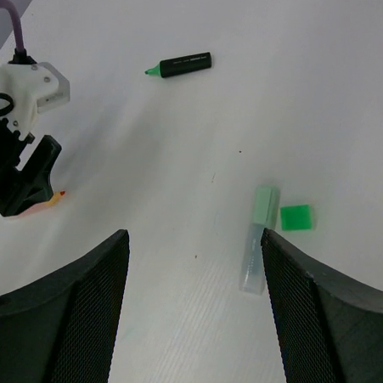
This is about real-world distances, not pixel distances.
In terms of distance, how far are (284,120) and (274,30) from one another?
5.64 inches

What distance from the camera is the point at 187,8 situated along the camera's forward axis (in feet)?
1.70

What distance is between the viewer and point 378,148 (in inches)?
13.92

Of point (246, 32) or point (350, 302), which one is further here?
point (246, 32)

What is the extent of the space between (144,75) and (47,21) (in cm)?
28.1

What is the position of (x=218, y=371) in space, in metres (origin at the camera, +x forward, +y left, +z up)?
(0.332, -0.027, -0.182)

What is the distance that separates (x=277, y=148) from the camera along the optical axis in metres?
0.39

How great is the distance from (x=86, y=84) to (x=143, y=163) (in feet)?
0.62

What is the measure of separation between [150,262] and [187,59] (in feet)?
0.92

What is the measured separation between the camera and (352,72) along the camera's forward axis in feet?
1.29

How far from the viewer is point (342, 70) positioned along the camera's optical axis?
1.307 ft

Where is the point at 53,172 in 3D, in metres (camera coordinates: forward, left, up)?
(0.493, 0.203, 0.028)

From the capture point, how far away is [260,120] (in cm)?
41.1

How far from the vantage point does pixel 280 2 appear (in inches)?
18.34

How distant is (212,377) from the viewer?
332 millimetres

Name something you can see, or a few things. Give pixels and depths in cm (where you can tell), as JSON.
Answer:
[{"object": "pale pen", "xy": [256, 238]}, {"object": "black pen", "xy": [184, 66], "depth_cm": 46.5}, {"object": "green cap", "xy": [296, 217], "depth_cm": 34.8}]

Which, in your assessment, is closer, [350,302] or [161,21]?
[350,302]

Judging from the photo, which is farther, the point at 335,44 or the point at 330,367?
the point at 335,44
